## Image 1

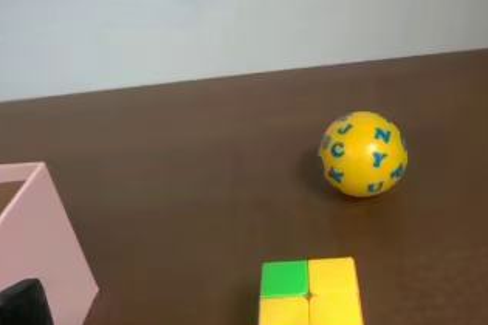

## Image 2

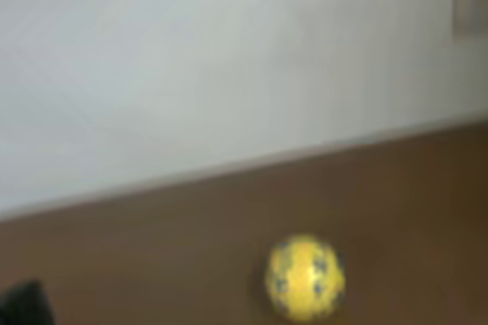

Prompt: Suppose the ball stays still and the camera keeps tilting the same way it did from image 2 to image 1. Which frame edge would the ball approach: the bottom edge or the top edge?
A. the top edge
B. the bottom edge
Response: A. the top edge

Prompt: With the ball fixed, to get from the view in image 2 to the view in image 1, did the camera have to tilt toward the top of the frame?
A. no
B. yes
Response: A. no

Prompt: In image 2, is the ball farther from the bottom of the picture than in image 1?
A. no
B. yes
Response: A. no

